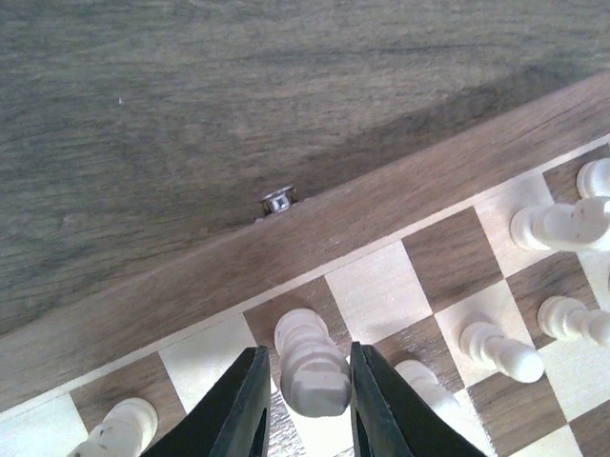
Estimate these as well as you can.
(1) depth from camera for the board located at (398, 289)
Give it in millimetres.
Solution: I'd say 134 mm.
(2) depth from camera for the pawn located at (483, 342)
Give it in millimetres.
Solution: I'd say 126 mm.
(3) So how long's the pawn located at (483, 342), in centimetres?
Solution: Somewhere around 2.8 cm.
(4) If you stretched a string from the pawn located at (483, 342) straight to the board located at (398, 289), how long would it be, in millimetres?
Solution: That's roughly 33 mm.
